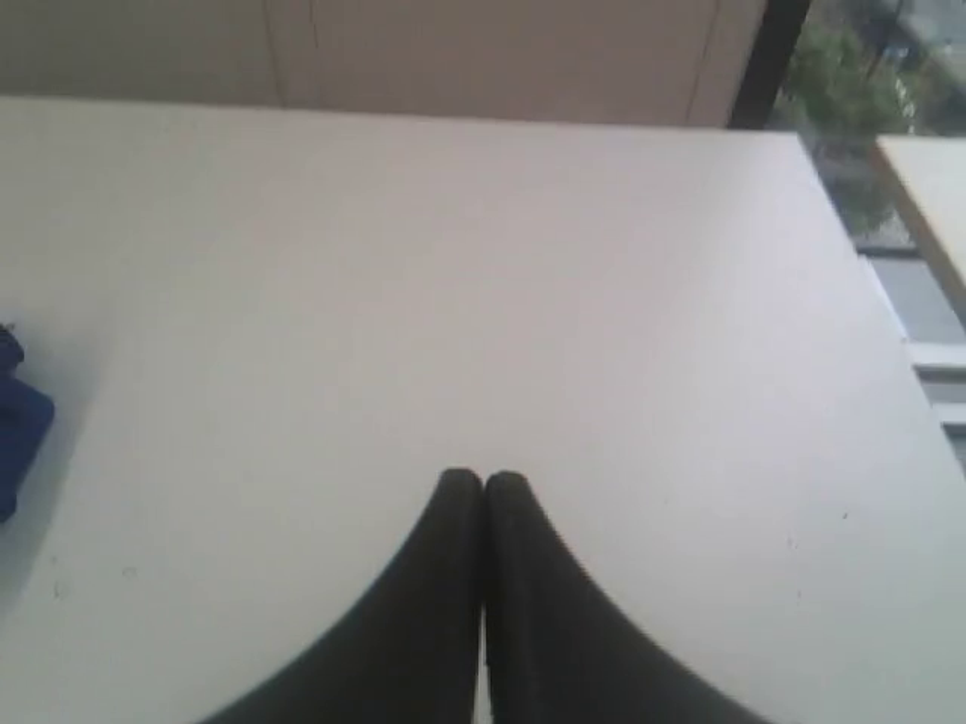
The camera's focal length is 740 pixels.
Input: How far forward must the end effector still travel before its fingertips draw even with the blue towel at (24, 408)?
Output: ~264 millimetres
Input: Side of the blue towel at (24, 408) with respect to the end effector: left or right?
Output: left
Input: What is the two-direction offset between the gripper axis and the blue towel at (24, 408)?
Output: 241 millimetres to the left, 110 millimetres down
